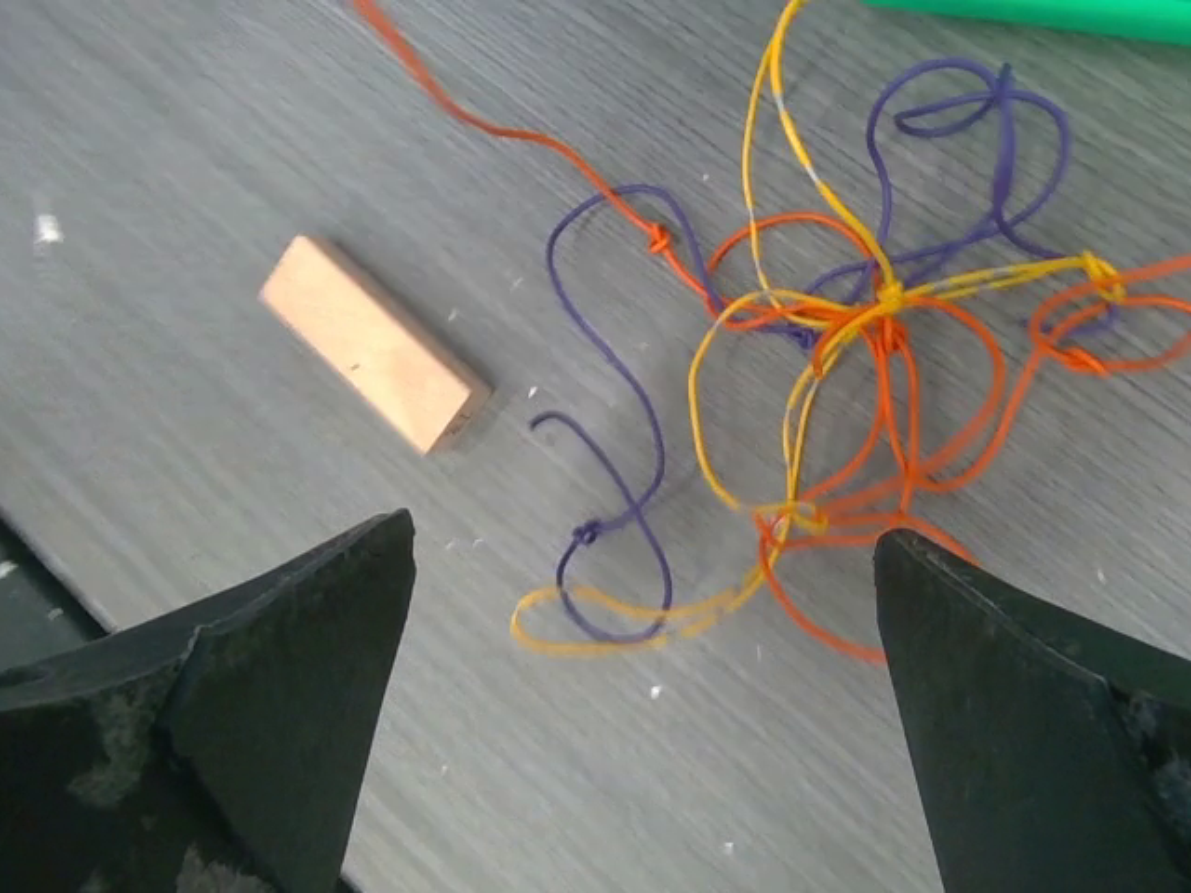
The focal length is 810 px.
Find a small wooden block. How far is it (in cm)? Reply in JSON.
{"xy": [369, 345], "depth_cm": 23.7}
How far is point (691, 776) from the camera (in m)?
0.234
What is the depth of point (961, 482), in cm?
20.9
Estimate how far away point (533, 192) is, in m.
0.235
